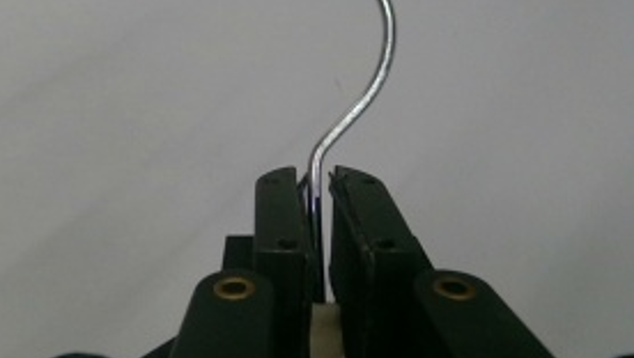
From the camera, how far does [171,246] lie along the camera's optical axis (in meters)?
0.16

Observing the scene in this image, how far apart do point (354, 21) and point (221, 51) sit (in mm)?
68

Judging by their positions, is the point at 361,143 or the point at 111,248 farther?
the point at 361,143

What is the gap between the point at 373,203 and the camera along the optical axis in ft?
0.31

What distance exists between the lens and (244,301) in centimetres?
6.9

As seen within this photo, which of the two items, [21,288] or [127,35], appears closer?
[21,288]

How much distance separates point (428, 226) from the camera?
0.19 metres

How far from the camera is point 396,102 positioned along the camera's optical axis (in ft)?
0.72

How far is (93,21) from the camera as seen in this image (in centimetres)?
20.1

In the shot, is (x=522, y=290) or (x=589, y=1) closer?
(x=522, y=290)

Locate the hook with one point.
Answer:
[361, 106]

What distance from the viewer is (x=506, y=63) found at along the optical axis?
24.8 cm

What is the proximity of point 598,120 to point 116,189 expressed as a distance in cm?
21.4

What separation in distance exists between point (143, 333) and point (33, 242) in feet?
0.15

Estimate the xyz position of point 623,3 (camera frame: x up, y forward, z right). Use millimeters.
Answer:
(99, 298, 171)

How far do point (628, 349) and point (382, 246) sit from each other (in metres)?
0.15

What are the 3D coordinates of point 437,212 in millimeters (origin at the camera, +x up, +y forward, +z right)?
(-13, 194, 45)

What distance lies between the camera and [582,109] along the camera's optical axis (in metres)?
0.24
